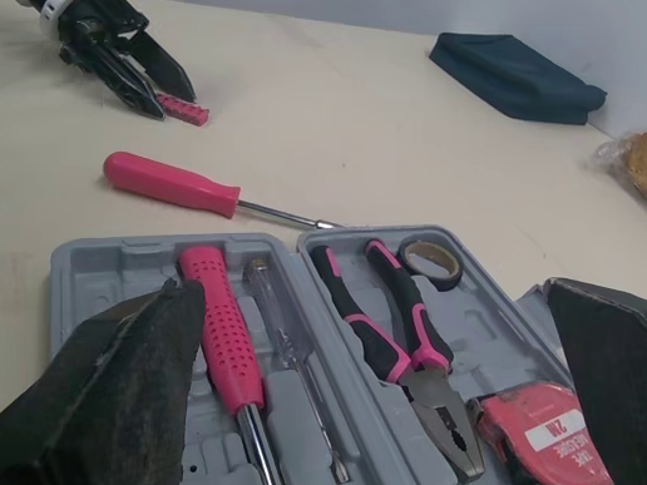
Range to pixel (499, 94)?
68.2 cm, roughly.

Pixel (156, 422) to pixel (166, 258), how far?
About 20.4 cm.

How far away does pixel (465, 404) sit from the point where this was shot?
It's about 24.0 cm away.

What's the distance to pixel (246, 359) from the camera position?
Close to 22.1 cm.

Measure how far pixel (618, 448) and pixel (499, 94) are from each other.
Just about 68.6 cm.

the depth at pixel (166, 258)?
Close to 26.6 cm.

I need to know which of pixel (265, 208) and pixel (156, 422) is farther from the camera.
I think pixel (265, 208).

